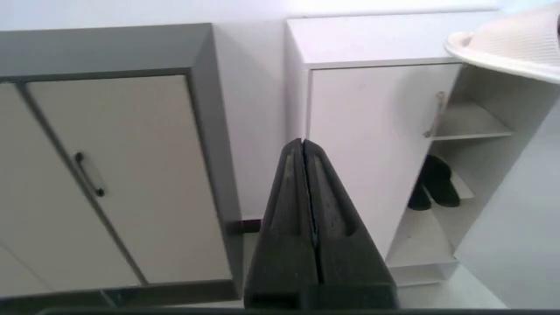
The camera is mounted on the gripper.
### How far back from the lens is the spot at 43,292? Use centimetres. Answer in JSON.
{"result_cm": 76}

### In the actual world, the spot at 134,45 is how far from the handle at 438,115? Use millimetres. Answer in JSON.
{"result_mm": 548}

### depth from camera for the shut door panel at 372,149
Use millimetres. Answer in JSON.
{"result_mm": 532}

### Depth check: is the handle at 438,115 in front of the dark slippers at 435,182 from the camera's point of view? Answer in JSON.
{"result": true}

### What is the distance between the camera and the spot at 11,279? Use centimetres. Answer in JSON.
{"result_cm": 71}

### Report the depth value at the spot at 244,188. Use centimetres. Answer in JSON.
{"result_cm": 94}

